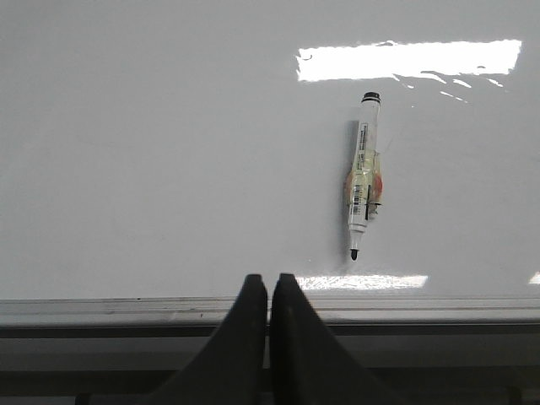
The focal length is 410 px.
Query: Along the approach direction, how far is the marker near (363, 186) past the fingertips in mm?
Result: 203
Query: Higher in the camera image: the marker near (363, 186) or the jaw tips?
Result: the marker near (363, 186)
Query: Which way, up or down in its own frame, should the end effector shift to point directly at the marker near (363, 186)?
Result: down
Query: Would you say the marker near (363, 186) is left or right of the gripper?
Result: right
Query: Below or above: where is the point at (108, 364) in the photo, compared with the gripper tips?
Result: below
